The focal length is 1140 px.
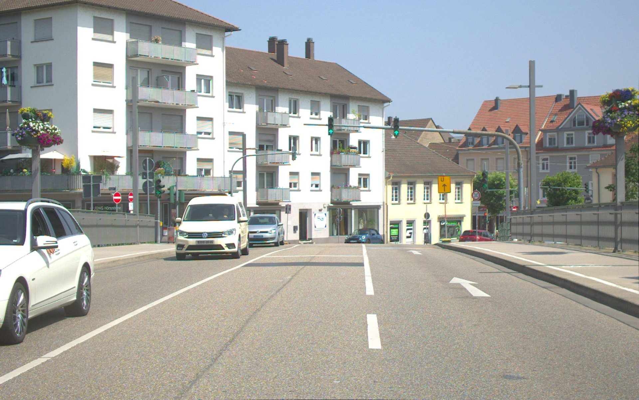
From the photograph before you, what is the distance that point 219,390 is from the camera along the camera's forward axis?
27.9 feet

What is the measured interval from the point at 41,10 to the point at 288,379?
2610 inches

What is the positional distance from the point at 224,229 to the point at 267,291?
14062 mm

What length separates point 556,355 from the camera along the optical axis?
10520 mm

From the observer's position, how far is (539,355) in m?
10.6

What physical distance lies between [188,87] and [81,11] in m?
9.73

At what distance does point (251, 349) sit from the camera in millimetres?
10831

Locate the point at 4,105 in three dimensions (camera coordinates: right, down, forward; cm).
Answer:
(-2028, -579, 7380)

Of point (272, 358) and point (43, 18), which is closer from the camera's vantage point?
point (272, 358)

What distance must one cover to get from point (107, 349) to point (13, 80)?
63.5 m

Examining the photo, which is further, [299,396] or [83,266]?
[83,266]

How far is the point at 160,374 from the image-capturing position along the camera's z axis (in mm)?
9317

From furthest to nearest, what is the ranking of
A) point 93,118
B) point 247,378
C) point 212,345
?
point 93,118 > point 212,345 > point 247,378

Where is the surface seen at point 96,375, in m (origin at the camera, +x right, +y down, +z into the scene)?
(-1.81, 1.46, 9.35)

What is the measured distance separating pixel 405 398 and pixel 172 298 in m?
8.89

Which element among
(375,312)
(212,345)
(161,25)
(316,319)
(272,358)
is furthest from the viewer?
(161,25)

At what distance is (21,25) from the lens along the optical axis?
73.2 metres

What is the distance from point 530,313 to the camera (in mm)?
14513

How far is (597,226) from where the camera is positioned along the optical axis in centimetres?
3346

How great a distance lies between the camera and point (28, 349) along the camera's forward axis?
10993mm

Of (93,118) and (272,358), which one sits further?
(93,118)

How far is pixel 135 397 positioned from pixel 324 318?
17.7 feet

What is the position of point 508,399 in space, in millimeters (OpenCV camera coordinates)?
(1387, 1466, 8277)
